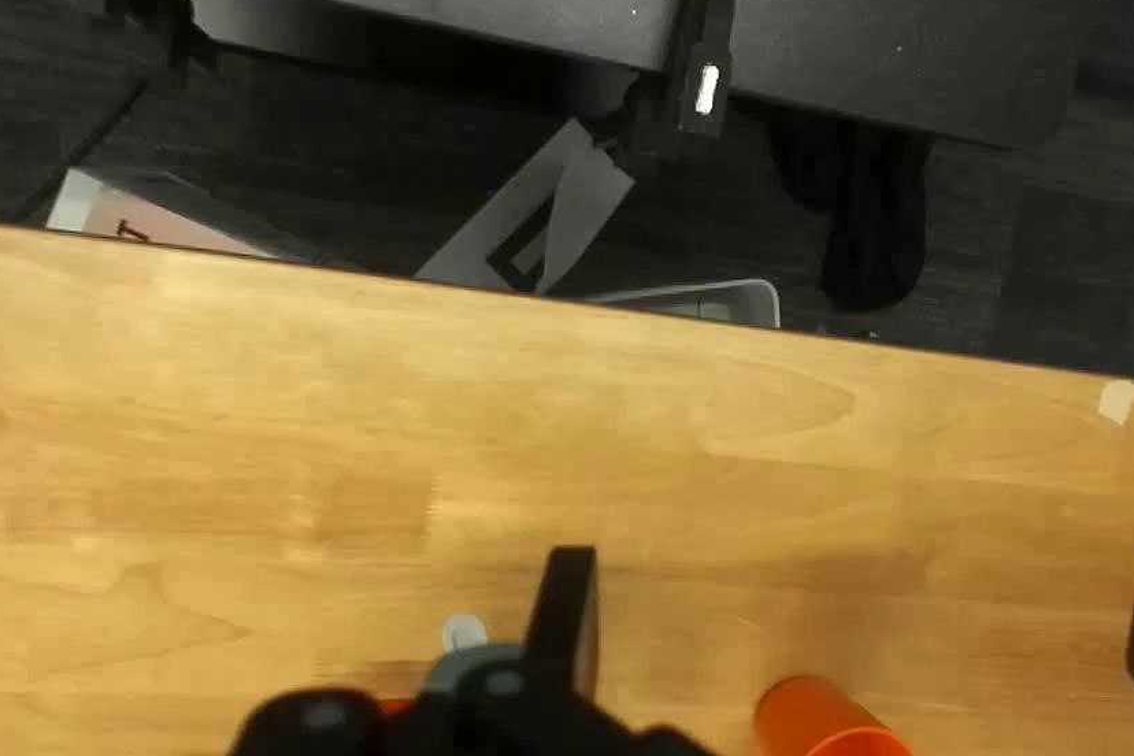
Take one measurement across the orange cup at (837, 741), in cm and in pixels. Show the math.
Real size ≈ 7.1 cm
Edge pixels: (764, 755), (891, 732)
Size in the image = √((891 − 764)² + (755 − 732)²) = 129 px
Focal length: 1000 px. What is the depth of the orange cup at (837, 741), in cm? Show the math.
Depth = focal length × real size / size in the image = 1000 × 7.1 / 129 = 55.0 cm
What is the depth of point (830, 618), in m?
0.598
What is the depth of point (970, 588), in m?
0.618
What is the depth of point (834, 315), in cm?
140.3
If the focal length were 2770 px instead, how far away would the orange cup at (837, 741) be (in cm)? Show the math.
Depth = focal length × real size / size in the image = 2770 × 7.1 / 129 = 152.5 cm
